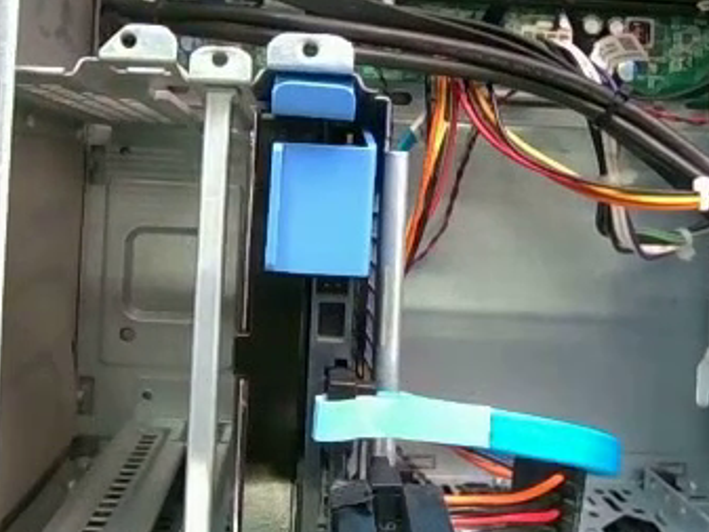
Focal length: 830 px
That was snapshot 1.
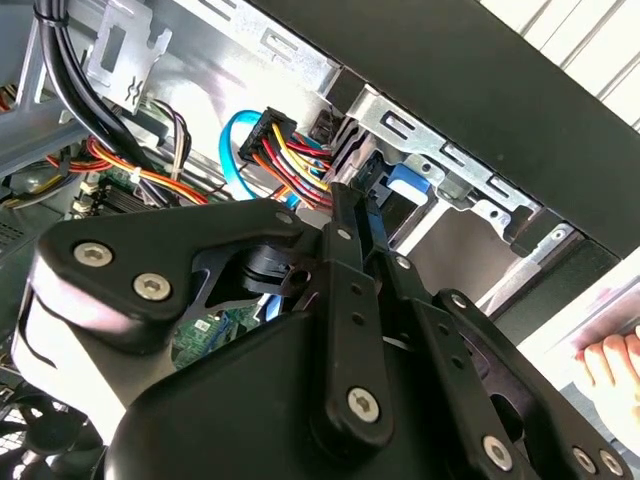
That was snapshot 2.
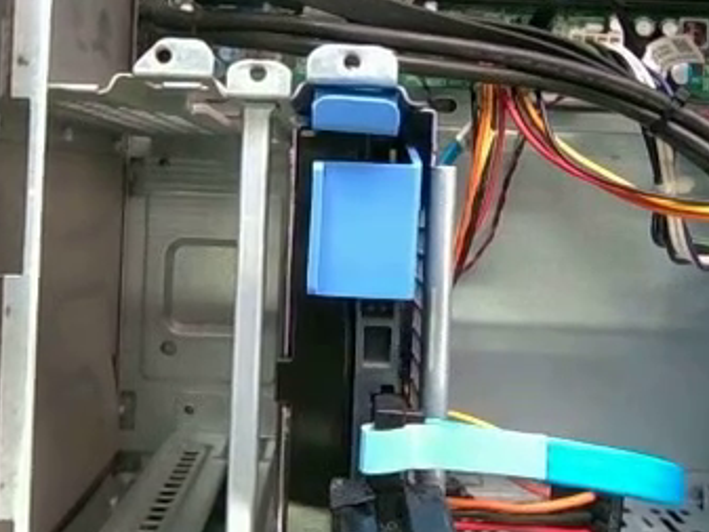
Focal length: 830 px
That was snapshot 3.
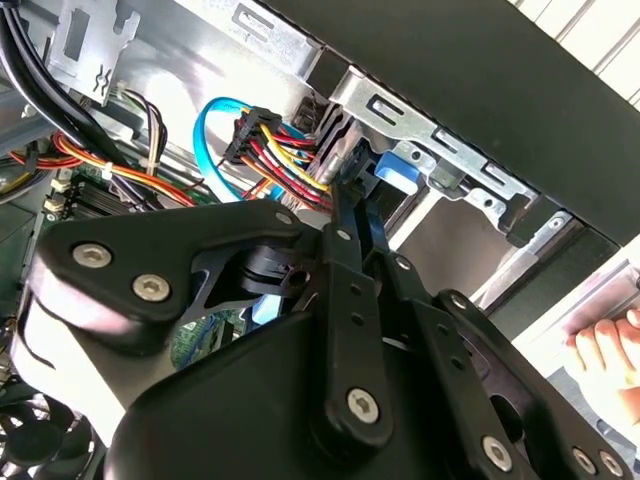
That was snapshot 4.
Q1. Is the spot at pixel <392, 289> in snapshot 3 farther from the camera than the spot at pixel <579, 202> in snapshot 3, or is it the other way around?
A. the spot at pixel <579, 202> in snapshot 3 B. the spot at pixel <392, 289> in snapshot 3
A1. A.

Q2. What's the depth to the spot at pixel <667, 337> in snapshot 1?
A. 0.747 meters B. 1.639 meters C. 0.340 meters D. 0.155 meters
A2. C.

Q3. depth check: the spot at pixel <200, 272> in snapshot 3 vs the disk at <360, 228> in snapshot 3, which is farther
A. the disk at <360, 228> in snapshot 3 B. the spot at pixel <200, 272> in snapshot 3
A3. B.

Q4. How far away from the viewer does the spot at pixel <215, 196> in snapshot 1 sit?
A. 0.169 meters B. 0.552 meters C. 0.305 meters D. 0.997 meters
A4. A.

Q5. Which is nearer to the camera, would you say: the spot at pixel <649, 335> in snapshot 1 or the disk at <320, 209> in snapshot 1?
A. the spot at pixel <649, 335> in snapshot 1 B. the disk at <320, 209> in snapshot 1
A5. B.

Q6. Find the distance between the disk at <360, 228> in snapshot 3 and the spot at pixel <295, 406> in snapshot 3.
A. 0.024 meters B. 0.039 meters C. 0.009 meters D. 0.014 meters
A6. B.

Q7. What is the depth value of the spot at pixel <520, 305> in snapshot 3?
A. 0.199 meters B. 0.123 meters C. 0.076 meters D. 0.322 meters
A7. D.

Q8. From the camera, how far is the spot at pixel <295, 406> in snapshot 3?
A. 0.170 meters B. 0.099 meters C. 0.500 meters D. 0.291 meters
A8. A.

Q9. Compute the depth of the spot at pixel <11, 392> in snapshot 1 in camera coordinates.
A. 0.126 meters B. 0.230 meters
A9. B.

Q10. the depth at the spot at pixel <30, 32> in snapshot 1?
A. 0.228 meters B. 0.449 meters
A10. A.

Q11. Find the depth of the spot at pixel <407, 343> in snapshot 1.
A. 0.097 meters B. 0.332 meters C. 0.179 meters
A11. B.

